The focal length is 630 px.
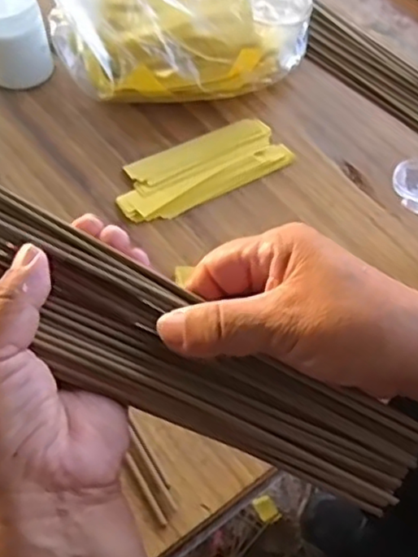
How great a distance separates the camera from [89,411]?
261 millimetres

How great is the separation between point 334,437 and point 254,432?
35 mm

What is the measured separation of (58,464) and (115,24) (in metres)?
0.47

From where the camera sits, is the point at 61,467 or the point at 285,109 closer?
the point at 61,467

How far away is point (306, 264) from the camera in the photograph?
259 millimetres

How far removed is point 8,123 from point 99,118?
0.239ft

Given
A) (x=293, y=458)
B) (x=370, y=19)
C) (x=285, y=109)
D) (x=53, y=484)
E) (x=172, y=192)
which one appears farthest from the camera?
(x=370, y=19)

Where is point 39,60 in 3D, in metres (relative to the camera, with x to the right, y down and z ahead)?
(-0.141, -0.183, 0.543)

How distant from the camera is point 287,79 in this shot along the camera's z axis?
55.7 cm

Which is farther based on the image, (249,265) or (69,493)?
(249,265)

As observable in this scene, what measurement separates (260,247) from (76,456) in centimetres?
11.1

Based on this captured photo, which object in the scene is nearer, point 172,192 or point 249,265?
point 249,265

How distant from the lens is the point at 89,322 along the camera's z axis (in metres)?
0.28

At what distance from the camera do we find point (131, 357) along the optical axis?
0.893 feet

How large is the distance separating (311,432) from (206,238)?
0.22m

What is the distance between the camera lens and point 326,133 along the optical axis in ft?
1.71

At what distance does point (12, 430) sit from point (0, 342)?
0.03 m

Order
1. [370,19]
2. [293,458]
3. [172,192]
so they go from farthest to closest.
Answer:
[370,19] > [172,192] > [293,458]

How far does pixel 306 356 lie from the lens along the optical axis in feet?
0.82

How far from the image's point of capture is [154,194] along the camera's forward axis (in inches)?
19.00

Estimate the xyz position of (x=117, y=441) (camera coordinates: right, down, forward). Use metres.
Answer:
(-0.037, 0.066, 0.260)

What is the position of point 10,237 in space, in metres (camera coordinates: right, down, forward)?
(-0.084, -0.018, 0.278)

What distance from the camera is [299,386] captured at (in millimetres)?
273
